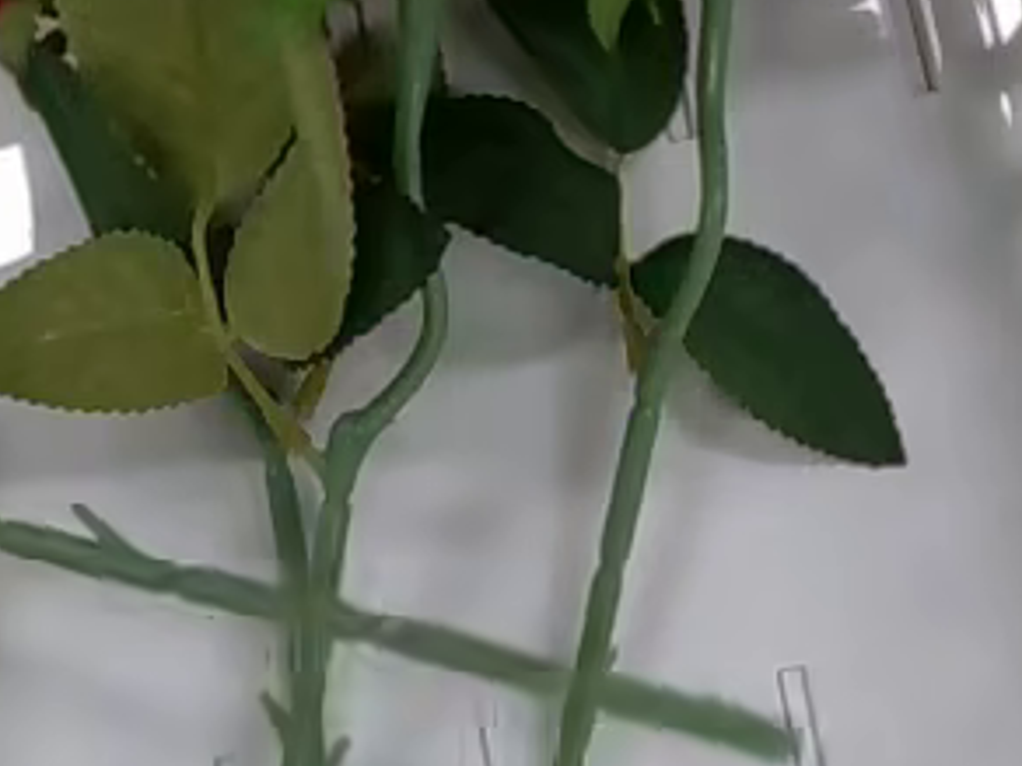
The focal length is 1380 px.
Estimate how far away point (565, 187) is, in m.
0.234
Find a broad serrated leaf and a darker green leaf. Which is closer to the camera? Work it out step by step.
Broad serrated leaf: pixel (127, 320), depth ≈ 21.0 cm
Darker green leaf: pixel (502, 173), depth ≈ 23.2 cm
Comparison: 21.0 < 23.2
Answer: broad serrated leaf
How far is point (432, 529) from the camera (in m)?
0.263
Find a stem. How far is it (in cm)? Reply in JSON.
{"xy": [575, 732], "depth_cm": 25.3}
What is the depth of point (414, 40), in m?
0.209
